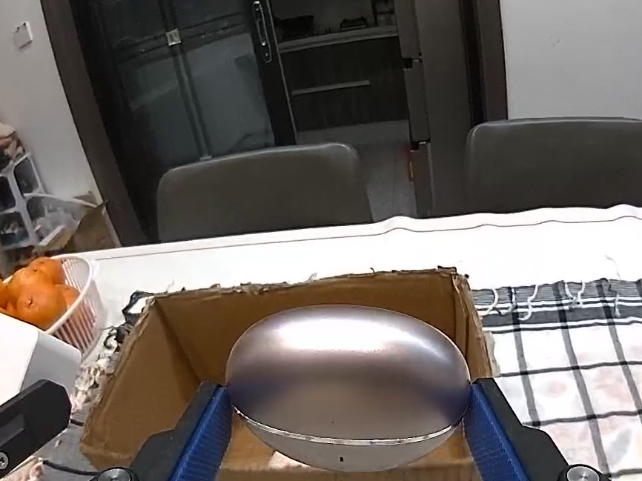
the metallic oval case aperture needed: 6 centimetres
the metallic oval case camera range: 10 centimetres
